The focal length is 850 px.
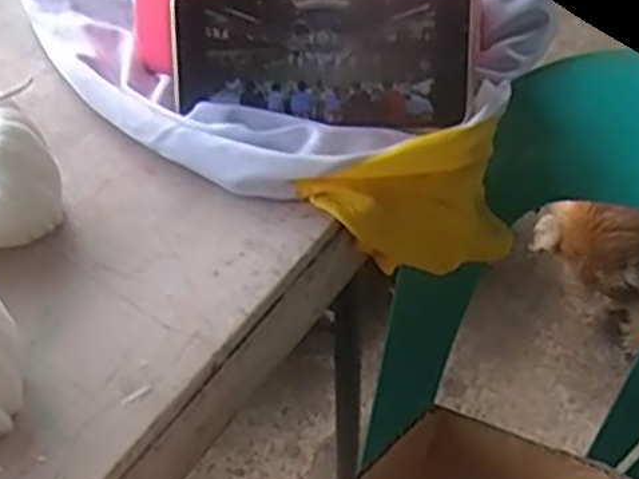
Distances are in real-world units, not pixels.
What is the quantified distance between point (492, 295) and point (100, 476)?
3.545 ft

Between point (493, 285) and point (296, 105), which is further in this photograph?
point (493, 285)

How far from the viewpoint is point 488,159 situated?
1.541 feet

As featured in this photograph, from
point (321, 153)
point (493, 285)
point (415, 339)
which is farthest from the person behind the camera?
point (493, 285)

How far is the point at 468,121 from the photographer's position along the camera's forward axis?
0.446 meters

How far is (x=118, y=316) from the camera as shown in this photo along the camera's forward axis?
0.379 meters

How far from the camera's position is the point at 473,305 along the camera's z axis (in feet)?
4.338

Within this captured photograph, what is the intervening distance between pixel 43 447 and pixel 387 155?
0.699ft

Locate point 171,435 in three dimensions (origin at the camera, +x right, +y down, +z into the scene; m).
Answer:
(-0.061, 0.081, 0.348)

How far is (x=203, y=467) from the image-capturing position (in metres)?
1.147

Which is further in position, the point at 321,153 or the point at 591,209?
the point at 591,209

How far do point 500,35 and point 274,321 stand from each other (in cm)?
23.1

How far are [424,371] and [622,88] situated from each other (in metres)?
0.215

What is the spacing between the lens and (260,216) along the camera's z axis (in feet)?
1.395

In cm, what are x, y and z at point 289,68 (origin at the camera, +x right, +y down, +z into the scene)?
(-1.6, -9.0, 45.6)

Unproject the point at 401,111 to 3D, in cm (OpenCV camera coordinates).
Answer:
(4.3, -6.7, 45.5)

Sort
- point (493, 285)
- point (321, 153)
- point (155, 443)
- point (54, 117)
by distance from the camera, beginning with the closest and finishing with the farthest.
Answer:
1. point (155, 443)
2. point (321, 153)
3. point (54, 117)
4. point (493, 285)

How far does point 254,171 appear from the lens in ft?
1.390

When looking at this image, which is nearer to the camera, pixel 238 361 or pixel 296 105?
pixel 238 361

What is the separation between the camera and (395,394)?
552 mm

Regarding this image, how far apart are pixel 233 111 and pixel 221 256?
0.291ft

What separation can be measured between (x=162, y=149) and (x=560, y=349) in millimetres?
962

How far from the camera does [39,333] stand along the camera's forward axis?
1.220 ft
